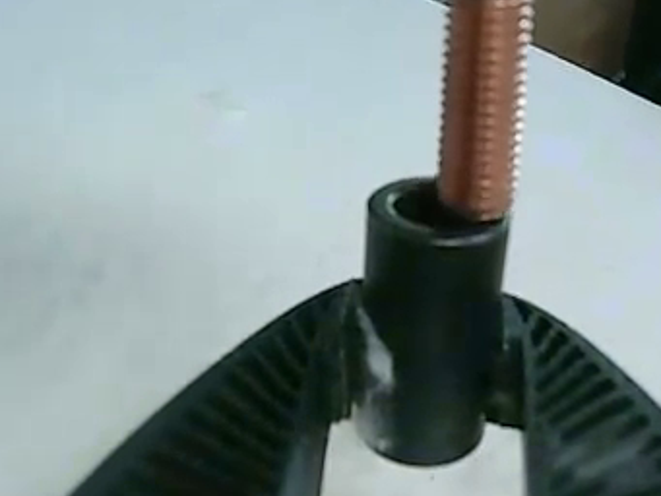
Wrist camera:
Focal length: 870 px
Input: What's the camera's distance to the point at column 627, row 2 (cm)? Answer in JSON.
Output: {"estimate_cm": 161.8}
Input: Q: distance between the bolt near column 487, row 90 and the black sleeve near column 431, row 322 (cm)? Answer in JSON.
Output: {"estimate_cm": 3.0}
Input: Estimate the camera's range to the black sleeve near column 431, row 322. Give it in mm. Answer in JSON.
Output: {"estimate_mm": 110}
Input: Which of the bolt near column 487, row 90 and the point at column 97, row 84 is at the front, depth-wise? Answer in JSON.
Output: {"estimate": "bolt near column 487, row 90"}
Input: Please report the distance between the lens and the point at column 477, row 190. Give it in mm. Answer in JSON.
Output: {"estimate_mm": 105}
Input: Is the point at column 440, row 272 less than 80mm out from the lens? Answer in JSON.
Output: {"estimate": false}
